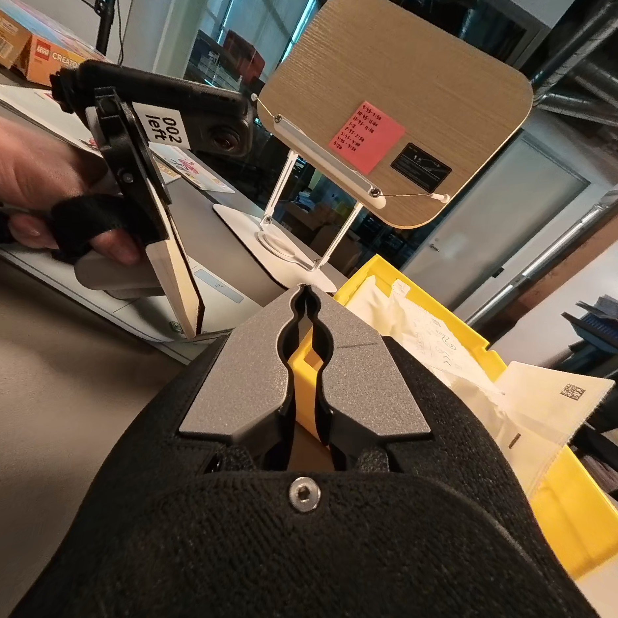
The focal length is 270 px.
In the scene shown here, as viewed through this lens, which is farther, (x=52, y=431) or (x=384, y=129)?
(x=384, y=129)

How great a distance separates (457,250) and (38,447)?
4.22 metres

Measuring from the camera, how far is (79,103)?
0.18 m

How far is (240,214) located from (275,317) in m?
0.44

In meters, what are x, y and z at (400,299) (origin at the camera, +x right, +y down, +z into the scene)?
(0.095, -0.010, 0.279)

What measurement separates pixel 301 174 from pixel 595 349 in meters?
4.33

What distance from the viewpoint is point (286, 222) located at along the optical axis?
10.406 feet

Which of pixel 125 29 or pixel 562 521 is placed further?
pixel 125 29

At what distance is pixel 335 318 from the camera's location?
105 millimetres

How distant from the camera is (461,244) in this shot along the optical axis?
3615mm

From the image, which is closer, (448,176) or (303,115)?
(448,176)

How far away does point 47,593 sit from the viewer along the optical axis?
41 millimetres

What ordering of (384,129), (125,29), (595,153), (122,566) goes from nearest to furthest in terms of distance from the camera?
(122,566) → (384,129) → (125,29) → (595,153)

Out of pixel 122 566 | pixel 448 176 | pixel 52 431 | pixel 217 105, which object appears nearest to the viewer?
pixel 122 566

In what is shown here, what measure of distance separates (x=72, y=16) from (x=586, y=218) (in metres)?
5.70

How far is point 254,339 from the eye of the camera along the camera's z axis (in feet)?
0.31

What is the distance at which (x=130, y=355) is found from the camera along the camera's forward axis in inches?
6.57

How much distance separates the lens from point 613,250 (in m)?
3.55

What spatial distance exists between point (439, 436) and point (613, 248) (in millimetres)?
5368

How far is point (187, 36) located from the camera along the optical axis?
108.33 inches

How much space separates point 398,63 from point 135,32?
12.081 ft

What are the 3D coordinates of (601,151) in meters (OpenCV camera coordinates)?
(3.134, -1.697, 2.883)

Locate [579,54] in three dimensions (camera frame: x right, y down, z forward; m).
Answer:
(2.051, -1.934, 2.043)
